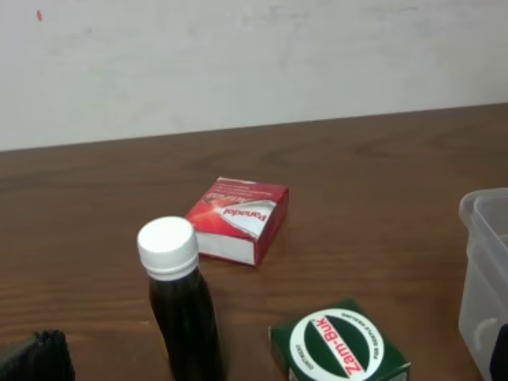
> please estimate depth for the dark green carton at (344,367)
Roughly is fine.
10 in
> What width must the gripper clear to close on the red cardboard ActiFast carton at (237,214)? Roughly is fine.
3 in
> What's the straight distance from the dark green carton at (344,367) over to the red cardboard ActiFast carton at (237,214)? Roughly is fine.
6 in
